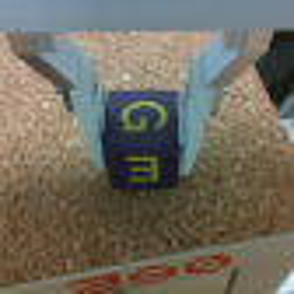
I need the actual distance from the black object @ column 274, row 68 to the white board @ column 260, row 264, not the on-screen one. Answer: 89 cm
